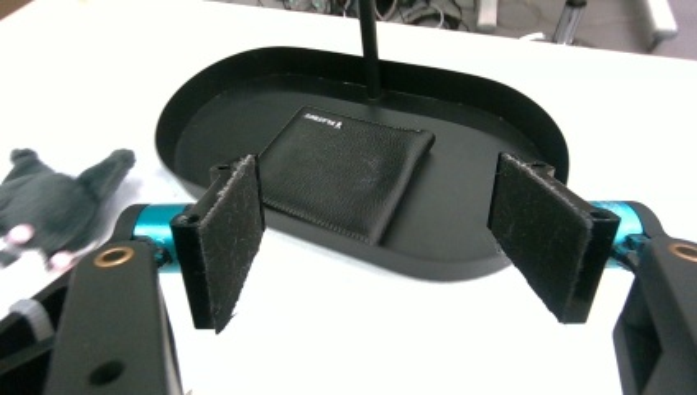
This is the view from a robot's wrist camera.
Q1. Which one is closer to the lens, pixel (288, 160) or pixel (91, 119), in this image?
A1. pixel (288, 160)

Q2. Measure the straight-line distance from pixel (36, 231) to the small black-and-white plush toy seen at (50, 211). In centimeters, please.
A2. about 1.3 centimetres

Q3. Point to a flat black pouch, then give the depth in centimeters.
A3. (346, 173), 24.4 centimetres

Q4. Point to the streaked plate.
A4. I don't see any streaked plate in this image.

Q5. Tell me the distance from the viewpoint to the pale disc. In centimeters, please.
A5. I don't see a pale disc.

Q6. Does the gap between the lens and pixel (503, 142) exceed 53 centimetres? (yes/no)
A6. no

